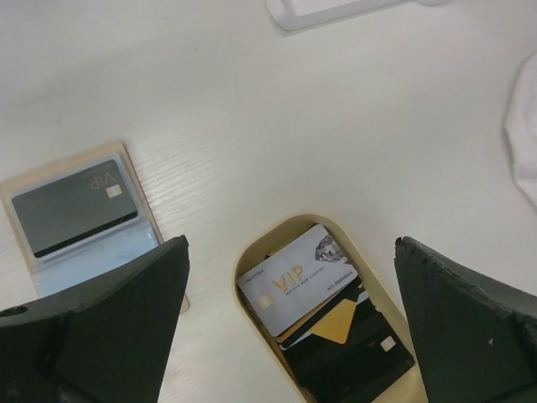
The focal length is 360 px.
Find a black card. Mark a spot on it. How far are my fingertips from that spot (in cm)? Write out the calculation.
Where the fingertips would meet: pixel (290, 243), depth ≈ 15.0 cm
Black card: pixel (82, 205), depth ≈ 29.8 cm
Ahead = object depth − fingertip depth = 29.8 − 15.0 = 14.8 cm
Right of the fingertips ≈ -17.3 cm
Down from the fingertips ≈ -1.5 cm
Distance = √(ahead² + right² + down²) = √(14.8² + (-17.3)² + (-1.5)²) = 22.8 cm
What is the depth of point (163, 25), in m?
0.347
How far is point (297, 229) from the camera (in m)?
0.307
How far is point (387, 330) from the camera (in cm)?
30.3
